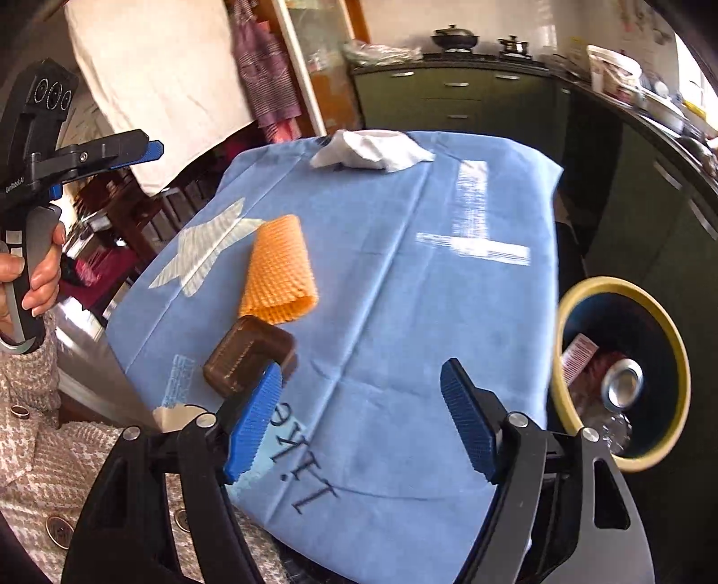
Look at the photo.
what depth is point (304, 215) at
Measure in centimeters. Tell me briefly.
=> From where the picture was taken, point (304, 215) is about 36.1 centimetres away.
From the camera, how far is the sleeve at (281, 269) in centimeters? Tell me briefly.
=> In this image, the depth of the sleeve at (281, 269) is roughly 25.3 centimetres.
